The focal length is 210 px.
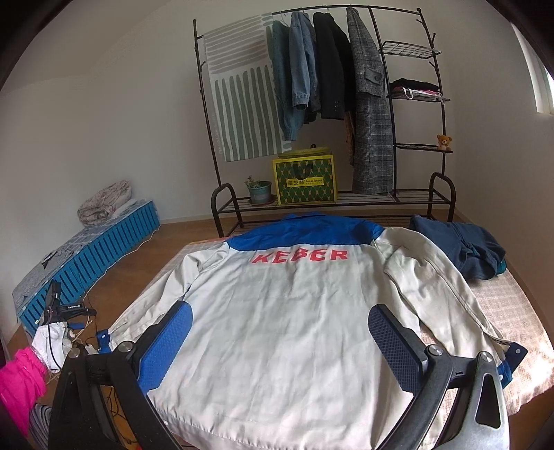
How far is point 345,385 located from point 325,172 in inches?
39.38

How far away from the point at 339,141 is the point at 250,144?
0.587m

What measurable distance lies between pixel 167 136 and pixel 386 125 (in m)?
1.745

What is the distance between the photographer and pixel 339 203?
1147 mm

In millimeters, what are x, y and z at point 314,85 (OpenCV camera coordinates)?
(157, -682, 748)

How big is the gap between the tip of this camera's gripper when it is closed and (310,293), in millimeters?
340

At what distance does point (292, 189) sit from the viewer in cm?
115.7

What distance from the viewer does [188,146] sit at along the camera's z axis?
5.248 ft

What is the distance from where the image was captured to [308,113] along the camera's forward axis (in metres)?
0.867

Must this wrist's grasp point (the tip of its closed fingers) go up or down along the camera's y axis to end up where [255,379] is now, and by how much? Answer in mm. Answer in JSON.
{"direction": "down", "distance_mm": 192}

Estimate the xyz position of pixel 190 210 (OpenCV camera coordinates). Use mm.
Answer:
(-854, -291, 1925)

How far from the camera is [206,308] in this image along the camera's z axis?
46.8 centimetres

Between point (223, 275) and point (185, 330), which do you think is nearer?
point (185, 330)

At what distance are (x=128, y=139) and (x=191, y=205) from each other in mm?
1046

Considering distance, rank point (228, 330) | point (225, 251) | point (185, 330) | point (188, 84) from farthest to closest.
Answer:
point (188, 84) > point (225, 251) > point (228, 330) > point (185, 330)

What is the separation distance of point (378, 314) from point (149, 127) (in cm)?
222.7

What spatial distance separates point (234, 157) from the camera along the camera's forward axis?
1.190 metres

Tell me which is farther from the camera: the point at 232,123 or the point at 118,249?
the point at 118,249

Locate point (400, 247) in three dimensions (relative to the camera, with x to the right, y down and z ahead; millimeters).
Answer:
(326, 19, 509)

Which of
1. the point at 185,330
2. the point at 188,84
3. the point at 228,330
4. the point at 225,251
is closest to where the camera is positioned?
the point at 185,330

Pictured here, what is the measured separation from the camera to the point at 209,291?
0.520m

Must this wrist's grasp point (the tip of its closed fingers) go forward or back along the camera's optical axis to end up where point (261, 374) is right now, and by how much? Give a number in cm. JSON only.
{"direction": "forward", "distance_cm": 17.5}

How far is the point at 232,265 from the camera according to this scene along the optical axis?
0.599 m

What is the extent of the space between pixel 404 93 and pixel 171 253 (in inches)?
71.15

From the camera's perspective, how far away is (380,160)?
0.912 metres

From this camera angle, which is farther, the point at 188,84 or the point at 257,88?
the point at 188,84

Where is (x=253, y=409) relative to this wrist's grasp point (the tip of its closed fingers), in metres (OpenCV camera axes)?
(-0.039, 0.217, 0.116)
